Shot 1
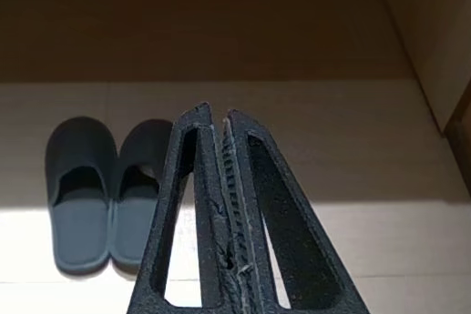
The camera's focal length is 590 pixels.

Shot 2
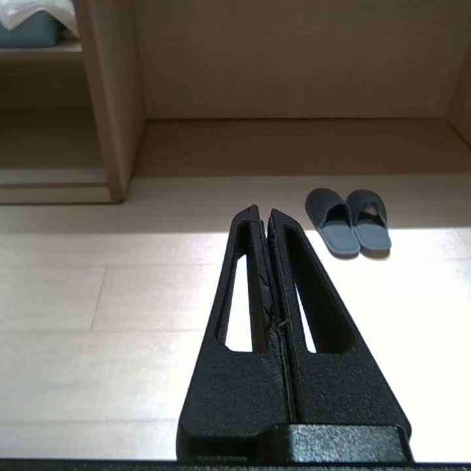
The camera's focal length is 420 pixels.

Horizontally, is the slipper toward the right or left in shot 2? right
